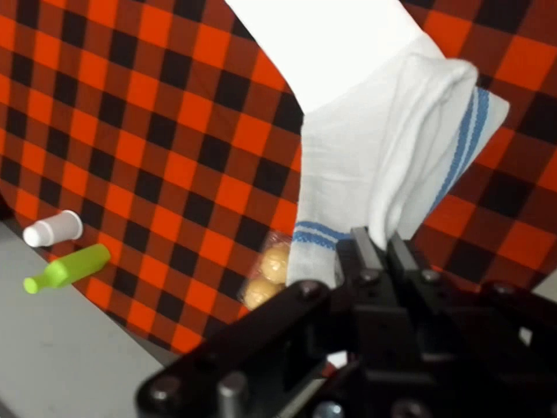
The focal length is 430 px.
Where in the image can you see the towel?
(340, 146)

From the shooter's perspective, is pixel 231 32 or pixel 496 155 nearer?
pixel 496 155

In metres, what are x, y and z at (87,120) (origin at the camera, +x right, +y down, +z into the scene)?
(-0.269, -0.125, 0.612)

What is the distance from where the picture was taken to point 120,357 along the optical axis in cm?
137.0

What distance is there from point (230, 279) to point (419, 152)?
0.459 metres

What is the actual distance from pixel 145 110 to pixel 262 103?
17.0cm

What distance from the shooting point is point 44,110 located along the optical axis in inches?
25.03

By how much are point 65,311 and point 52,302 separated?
5.5 cm

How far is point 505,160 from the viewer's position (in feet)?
1.402

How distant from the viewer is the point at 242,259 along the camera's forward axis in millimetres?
575

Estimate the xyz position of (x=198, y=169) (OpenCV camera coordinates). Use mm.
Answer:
(-105, -52, 565)

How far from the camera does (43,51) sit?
0.609m

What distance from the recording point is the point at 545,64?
0.394 meters

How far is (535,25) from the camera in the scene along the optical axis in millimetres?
390

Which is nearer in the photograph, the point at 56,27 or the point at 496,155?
the point at 496,155

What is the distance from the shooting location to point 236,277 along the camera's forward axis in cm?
58.5

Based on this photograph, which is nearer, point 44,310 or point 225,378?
point 225,378

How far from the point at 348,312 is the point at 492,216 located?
38.8cm
